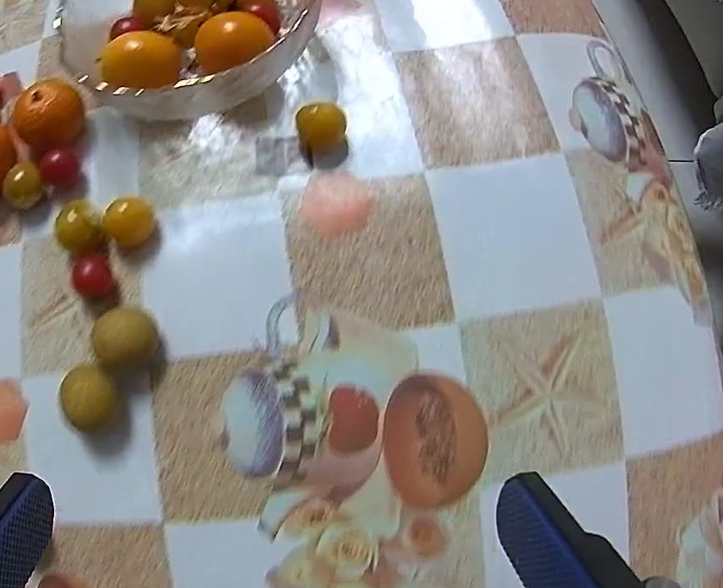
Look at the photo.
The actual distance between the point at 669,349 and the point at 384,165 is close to 5.8 inches.
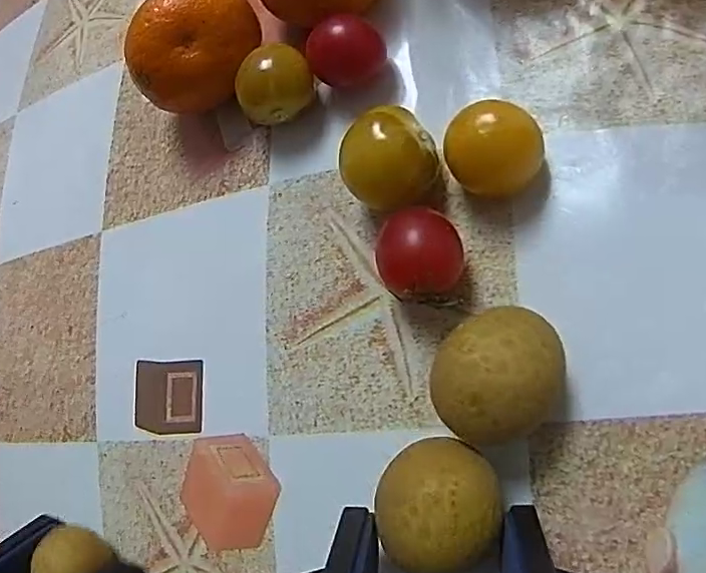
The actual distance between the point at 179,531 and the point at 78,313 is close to 3.0 inches.
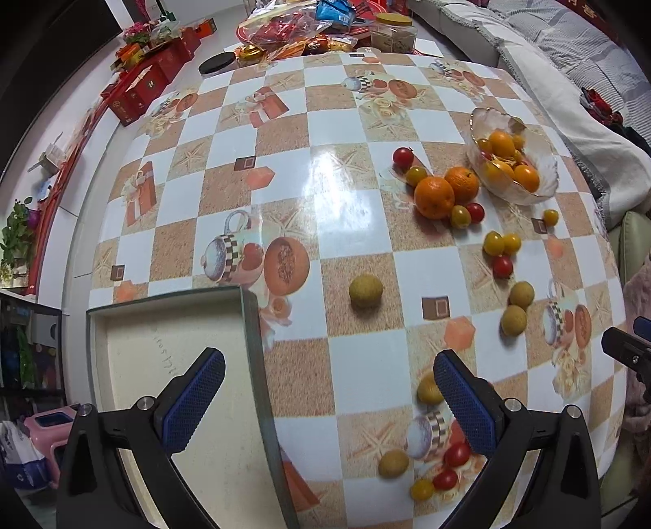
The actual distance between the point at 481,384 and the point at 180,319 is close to 9.2 inches.
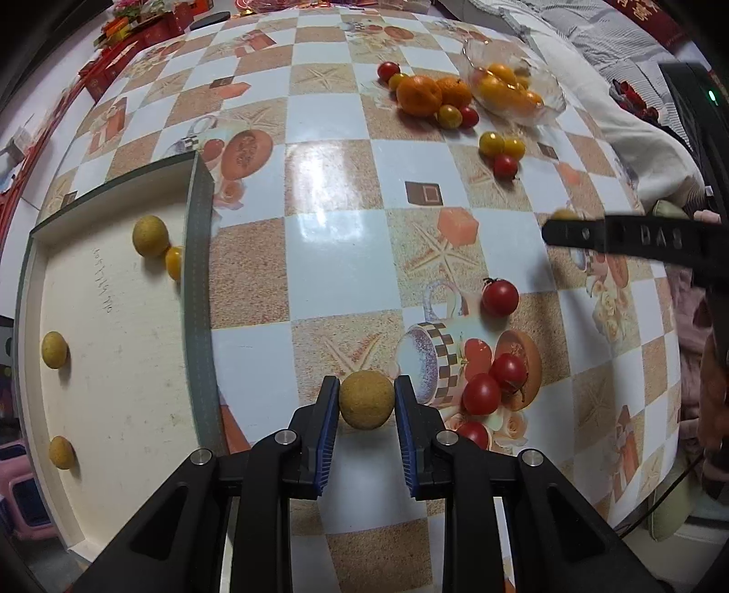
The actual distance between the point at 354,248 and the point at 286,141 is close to 4.1 inches.
